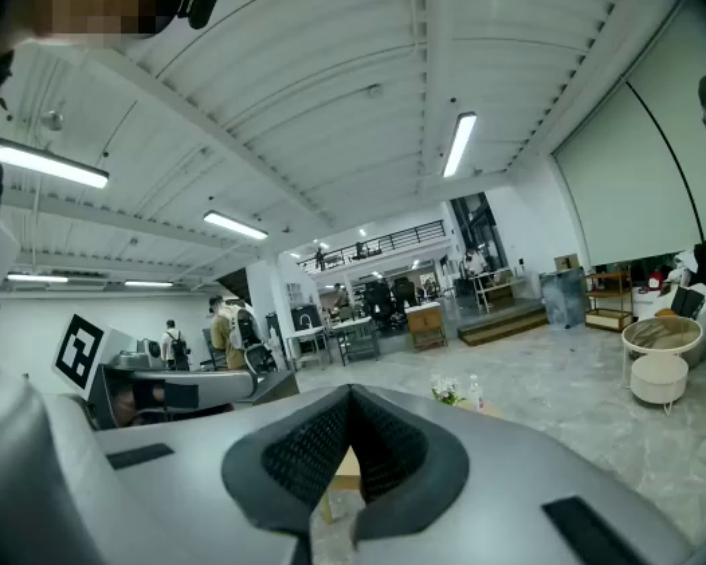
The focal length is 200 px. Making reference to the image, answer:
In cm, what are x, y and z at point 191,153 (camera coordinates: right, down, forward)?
(-159.2, -128.7, 149.8)

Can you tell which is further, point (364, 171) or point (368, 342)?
point (368, 342)

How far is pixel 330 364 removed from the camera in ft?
13.04

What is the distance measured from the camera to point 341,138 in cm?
199.8

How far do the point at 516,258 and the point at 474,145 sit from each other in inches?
109.90

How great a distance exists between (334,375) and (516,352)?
280.7 centimetres

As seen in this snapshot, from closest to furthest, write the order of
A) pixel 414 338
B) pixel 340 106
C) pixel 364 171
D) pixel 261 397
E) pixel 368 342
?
pixel 261 397 → pixel 340 106 → pixel 364 171 → pixel 414 338 → pixel 368 342

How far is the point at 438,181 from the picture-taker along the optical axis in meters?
3.36

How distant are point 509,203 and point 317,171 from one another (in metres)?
3.98

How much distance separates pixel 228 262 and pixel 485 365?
18.214ft

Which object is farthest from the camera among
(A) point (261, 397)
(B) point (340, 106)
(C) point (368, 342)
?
(C) point (368, 342)

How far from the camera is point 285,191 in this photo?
2.45 meters

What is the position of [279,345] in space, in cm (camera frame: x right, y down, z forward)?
(-164.6, 141.0, 427.1)

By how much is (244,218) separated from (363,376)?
319.5 cm

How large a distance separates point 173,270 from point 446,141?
5811 mm

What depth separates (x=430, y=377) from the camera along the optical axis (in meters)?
2.29

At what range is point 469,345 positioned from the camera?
292.9 cm

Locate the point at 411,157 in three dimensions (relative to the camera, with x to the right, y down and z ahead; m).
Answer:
(0.819, -1.773, 2.561)

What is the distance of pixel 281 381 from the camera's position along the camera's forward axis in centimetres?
121.9

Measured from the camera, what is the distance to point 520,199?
3.17 m

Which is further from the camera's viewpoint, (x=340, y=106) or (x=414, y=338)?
(x=414, y=338)

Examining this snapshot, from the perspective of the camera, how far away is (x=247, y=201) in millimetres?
2648
